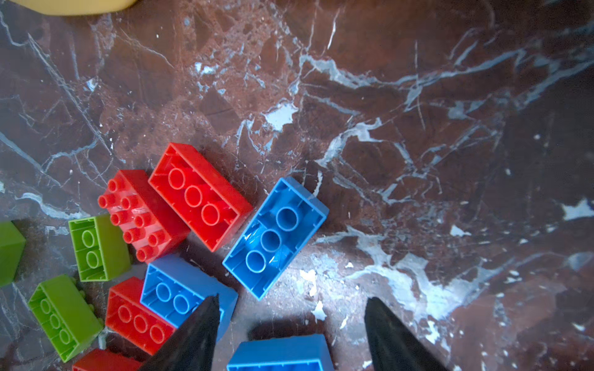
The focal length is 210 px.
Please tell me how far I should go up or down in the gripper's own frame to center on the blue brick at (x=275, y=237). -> Approximately 0.4 cm up.
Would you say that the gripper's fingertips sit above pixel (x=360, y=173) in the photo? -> No.
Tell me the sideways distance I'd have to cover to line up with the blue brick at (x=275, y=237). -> 0.7 cm left, more or less.
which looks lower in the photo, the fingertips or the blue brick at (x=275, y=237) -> In the photo, the fingertips appear lower than the blue brick at (x=275, y=237).
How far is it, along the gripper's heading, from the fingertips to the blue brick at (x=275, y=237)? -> Looks like 4.0 cm.
